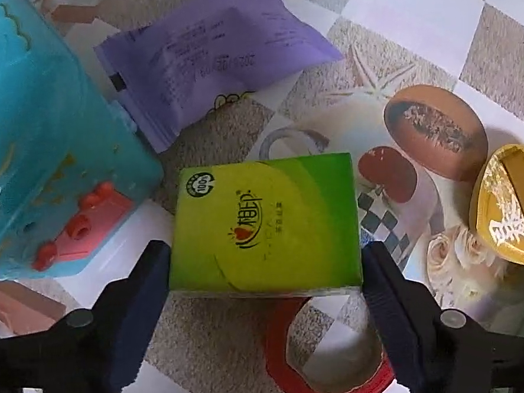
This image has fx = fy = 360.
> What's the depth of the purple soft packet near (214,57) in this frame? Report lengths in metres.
Roughly 0.14 m
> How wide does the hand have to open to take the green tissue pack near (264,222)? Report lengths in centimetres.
Roughly 6 cm
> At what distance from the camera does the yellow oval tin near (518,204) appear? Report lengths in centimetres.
Roughly 12 cm
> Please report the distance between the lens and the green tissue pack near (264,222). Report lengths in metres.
Roughly 0.11 m
